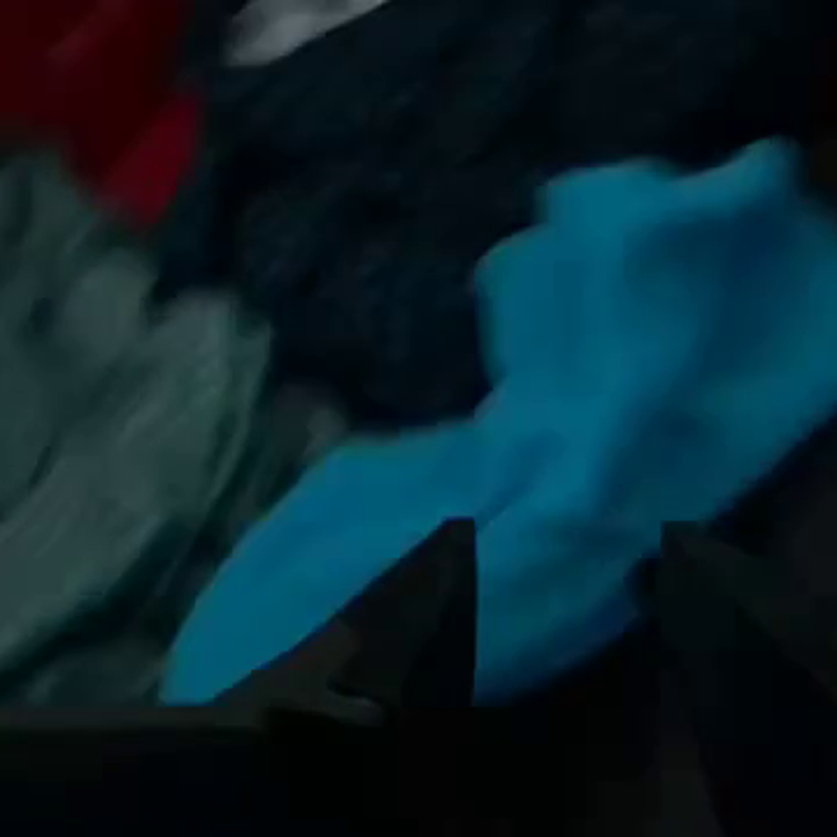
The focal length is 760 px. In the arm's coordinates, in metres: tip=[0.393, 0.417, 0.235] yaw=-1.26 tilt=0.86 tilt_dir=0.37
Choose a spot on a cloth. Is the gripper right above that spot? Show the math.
Cloth: at (29, 442)
Spot straight below the gripper: (584, 687)
Offset right in the picture ≈ -0.184 m
Offset up in the picture ≈ 0.081 m
Picture right, in the arm's axes = (cos(yaw), sin(yaw)) = (cos(-1.26), sin(-1.26)) = (0.306, -0.952)
Picture up, in the arm's axes = (-sin(yaw), cos(yaw)) = (0.952, 0.306)
Move = offset right × picture right + offset up × picture up = -0.184 × (0.306, -0.952) + 0.081 × (0.952, 0.306) = (0.021, 0.200) m
Target = tip + move = (0.393, 0.417) + (0.021, 0.200) = (0.414, 0.617) m
Length of the move = √(0.021² + 0.200²) = 0.201 m
Lined up (within 0.02 m)? 0.201 ≥ 0.02, so no
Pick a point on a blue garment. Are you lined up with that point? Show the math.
Blue garment: at (694, 317)
Spot straight below the gripper: (584, 687)
Offset right in the picture ≈ 0.029 m
Offset up in the picture ≈ 0.070 m
Picture right, in the arm's axes = (cos(yaw), sin(yaw)) = (cos(-1.26), sin(-1.26)) = (0.306, -0.952)
Picture up, in the arm's axes = (-sin(yaw), cos(yaw)) = (0.952, 0.306)
Move = offset right × picture right + offset up × picture up = 0.029 × (0.306, -0.952) + 0.070 × (0.952, 0.306) = (0.076, -0.006) m
Target = tip + move = (0.393, 0.417) + (0.076, -0.006) = (0.469, 0.411) m
Length of the move = √(0.076² + (-0.006)²) = 0.076 m
Lined up (within 0.02 m)? 0.076 ≥ 0.02, so no
